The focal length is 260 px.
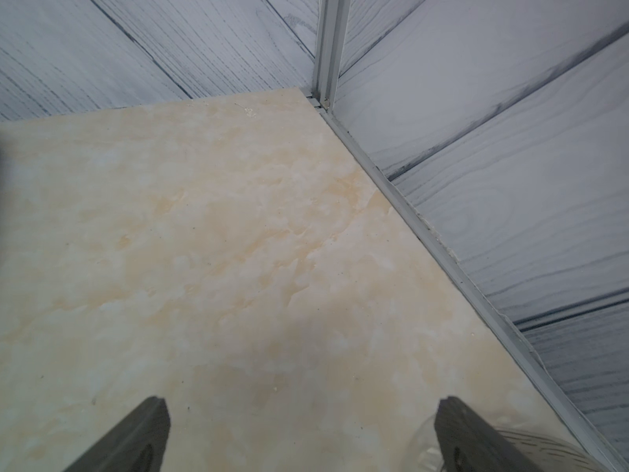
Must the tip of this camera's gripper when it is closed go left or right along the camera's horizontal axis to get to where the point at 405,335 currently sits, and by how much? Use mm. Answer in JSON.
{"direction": "right", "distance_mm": 73}

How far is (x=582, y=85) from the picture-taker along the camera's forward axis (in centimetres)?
20.0

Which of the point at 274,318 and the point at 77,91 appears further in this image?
the point at 77,91

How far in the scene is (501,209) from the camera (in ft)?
0.881

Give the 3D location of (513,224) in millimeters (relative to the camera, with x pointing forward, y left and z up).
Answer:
(262, -194, 10)

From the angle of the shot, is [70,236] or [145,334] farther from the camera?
[70,236]

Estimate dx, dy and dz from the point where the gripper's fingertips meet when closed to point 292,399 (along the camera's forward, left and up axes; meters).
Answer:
(0.081, 0.014, -0.049)

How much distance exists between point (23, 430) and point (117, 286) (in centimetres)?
8.9

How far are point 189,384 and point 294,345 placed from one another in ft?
0.243

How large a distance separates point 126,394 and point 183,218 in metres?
0.139

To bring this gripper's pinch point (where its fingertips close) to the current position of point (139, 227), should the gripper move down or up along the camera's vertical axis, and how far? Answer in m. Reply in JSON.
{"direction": "up", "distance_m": 0.061}

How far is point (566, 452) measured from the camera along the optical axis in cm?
16.6

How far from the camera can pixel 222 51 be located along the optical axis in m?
0.376

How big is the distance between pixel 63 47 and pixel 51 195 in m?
0.180

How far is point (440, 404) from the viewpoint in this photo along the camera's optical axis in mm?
90

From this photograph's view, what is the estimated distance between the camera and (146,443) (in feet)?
0.254

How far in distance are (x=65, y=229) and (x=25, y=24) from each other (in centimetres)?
22.7

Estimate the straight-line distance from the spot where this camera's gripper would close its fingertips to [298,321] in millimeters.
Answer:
113

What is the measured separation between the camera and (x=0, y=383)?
0.522ft

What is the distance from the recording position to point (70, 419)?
0.503 ft

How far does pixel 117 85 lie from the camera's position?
346mm

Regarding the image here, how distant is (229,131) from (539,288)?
0.372 metres

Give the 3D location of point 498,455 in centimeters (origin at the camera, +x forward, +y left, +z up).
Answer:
(6.5, -4.6, -5.1)

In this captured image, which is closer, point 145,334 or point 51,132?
point 145,334

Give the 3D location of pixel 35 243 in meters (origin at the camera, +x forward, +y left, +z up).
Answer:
(0.215, 0.232, -0.006)

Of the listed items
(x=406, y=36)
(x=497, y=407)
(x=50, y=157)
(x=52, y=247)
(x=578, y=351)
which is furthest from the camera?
(x=406, y=36)

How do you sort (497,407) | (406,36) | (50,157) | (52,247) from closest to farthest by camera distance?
(497,407) → (52,247) → (50,157) → (406,36)
